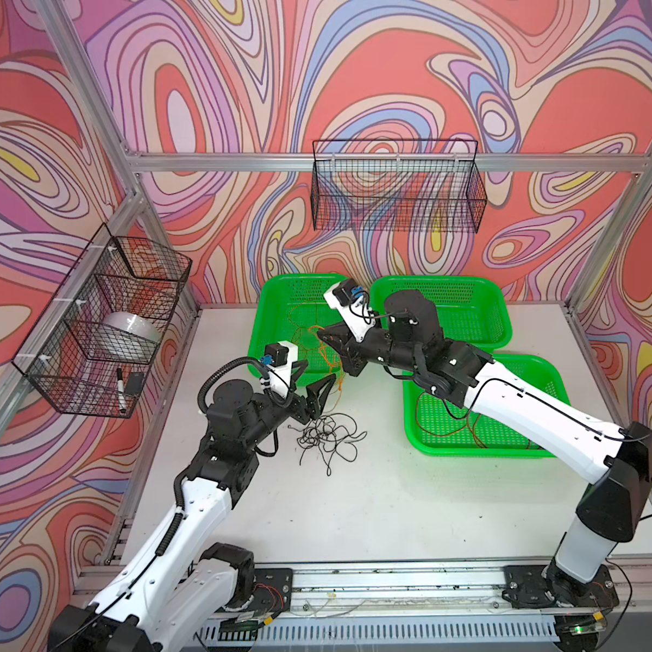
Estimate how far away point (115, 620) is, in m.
0.40
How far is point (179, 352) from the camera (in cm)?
117.2
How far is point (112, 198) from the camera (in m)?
0.89
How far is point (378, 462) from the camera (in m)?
0.91
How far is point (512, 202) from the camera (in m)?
1.04
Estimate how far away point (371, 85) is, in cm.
83.9
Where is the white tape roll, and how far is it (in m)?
(137, 334), 0.715 m
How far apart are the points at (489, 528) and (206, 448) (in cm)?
58.8
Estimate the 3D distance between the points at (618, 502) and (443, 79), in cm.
83.8
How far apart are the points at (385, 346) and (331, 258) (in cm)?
62.5
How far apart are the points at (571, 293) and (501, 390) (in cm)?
92.7
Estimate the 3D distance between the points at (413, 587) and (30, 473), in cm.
69.9
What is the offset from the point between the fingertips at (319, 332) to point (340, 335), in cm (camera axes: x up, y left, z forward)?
-0.7, -4.1, -6.1
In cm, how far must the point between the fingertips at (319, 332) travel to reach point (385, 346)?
14.9
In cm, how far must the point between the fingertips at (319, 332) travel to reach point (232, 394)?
18.9
